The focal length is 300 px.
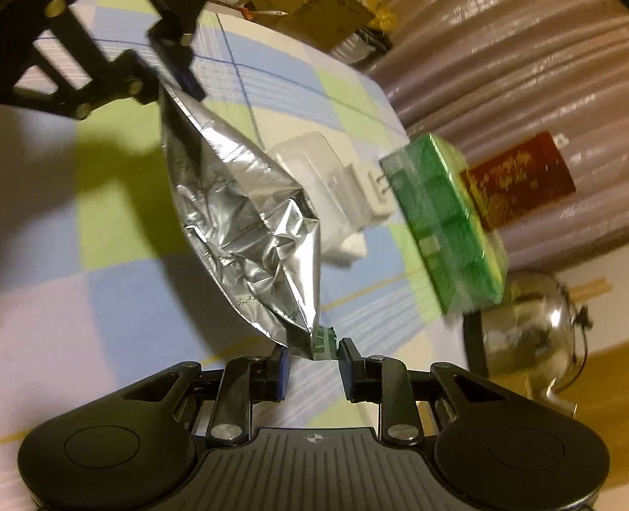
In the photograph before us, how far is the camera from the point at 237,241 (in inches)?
4.46

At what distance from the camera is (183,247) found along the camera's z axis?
0.558 ft

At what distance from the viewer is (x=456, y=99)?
1.159 meters

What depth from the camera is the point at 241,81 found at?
27.0cm

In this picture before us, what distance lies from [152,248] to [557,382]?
0.588 metres

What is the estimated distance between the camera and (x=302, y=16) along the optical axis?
855mm

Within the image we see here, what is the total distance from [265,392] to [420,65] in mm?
1615

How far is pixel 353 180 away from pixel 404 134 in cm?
41.8

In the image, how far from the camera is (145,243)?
0.499 ft

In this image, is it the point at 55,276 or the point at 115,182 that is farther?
the point at 115,182

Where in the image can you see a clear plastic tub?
[310,163]

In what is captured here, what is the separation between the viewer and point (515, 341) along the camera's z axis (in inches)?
15.84

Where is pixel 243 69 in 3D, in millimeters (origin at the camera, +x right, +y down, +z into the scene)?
(-77, -204, 279)

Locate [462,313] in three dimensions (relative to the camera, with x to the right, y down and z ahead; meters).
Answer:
(0.258, 0.098, 0.474)

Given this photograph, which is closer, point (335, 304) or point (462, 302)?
point (335, 304)

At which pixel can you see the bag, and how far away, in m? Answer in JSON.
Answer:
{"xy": [243, 220], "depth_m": 0.112}

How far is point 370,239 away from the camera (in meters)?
0.329

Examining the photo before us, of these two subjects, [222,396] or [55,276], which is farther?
[55,276]

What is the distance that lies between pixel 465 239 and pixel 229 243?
1.161 ft
